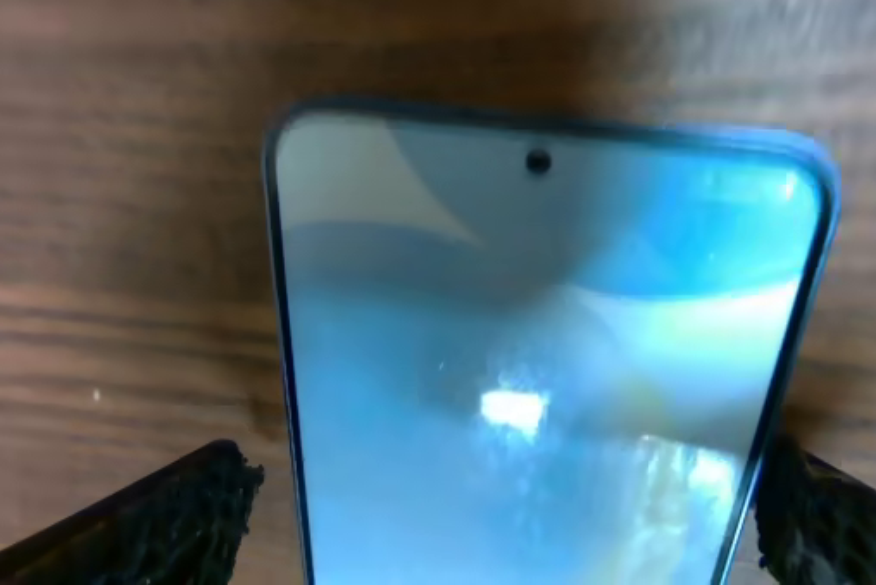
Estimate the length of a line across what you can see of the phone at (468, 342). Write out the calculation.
True span ≈ 8.0 cm
Opposite edges: (282, 339), (795, 348)
Span in the image = √((795 - 282)² + (348 - 339)²) = 513 px
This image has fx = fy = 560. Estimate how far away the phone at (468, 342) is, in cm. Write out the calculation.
Distance = focal length · true span / span in the image = 560 · 8.0 / 513 = 8.7 cm
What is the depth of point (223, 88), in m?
0.083
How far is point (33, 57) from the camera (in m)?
0.085
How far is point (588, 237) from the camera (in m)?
0.077
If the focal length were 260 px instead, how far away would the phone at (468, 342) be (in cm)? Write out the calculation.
Distance = focal length · true span / span in the image = 260 · 8.0 / 513 = 4.1 cm
